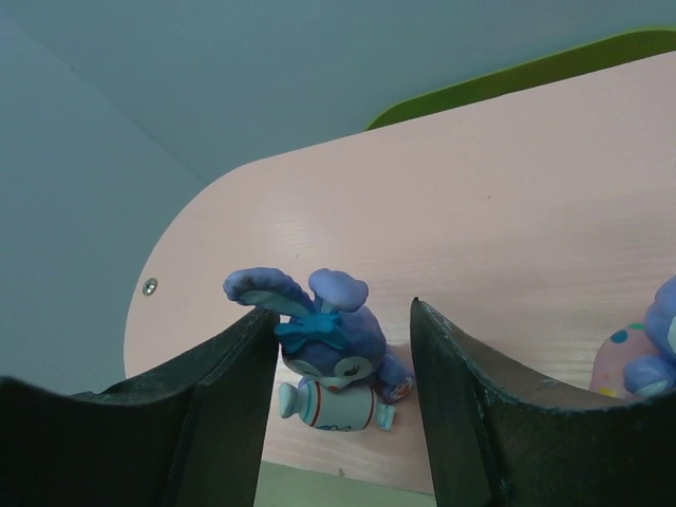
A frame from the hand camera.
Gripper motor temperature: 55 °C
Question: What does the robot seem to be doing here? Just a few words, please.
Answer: Picking up a small figurine

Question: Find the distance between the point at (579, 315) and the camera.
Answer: Around 5.7 inches.

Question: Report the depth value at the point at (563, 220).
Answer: Around 6.4 inches.

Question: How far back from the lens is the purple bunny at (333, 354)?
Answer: Around 5.1 inches.

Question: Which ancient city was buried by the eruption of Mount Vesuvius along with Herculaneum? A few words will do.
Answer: Pompeii, in Roman Italy

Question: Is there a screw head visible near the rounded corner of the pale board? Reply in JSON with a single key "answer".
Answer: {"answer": "yes"}

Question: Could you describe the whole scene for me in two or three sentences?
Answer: Two dark gripper fingers reach over a pale pinkish board with a rounded corner, with a small purple-blue long-eared figurine wearing a teal bow between them. A similarly coloured figure is partly visible at the right edge. Behind the board are plain grey-blue surfaces and a strip of green.

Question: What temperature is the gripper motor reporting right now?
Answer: The gripper motor is reporting 55 °C.

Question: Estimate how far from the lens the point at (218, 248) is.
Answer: Around 10.3 inches.

